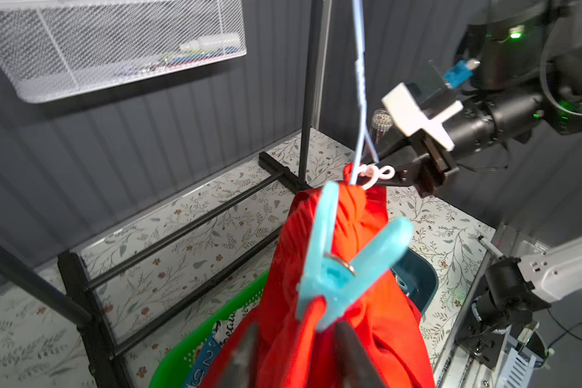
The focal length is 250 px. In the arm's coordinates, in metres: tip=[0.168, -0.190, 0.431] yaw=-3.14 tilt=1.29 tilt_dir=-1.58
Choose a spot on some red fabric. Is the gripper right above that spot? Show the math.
Red fabric: at (298, 386)
Spot straight below the gripper: (297, 333)
Gap right in the image ≈ -0.001 m
Gap up in the image ≈ -0.019 m
Image right, in the arm's axes = (cos(yaw), sin(yaw)) = (cos(-3.14), sin(-3.14)) = (-1.000, -0.002)
Image up, in the arm's axes = (-sin(yaw), cos(yaw)) = (0.002, -1.000)
Move = gap right × image right + gap up × image up = -0.001 × (-1.000, -0.002) + (-0.019) × (0.002, -1.000) = (0.001, 0.019) m
Target = tip + move = (0.168, -0.190) + (0.001, 0.019) = (0.169, -0.171) m
Length of the move = √(0.001² + 0.019²) = 0.019 m
Lined up (within 0.02 m)? 0.019 < 0.02, so yes
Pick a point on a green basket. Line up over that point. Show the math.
Green basket: at (170, 374)
Spot straight below the gripper: (297, 333)
Gap right in the image ≈ -0.173 m
Gap up in the image ≈ 0.062 m (measured in the arm's xy plane; from this camera angle, the point appears below the landing spot)
Image right, in the arm's axes = (cos(yaw), sin(yaw)) = (cos(-3.14), sin(-3.14)) = (-1.000, -0.002)
Image up, in the arm's axes = (-sin(yaw), cos(yaw)) = (0.002, -1.000)
Move = gap right × image right + gap up × image up = -0.173 × (-1.000, -0.002) + 0.062 × (0.002, -1.000) = (0.173, -0.062) m
Target = tip + move = (0.168, -0.190) + (0.173, -0.062) = (0.341, -0.252) m
Length of the move = √(0.173² + (-0.062)²) = 0.184 m
Lined up to begin with (within 0.02 m)? 0.184 ≥ 0.02, so no
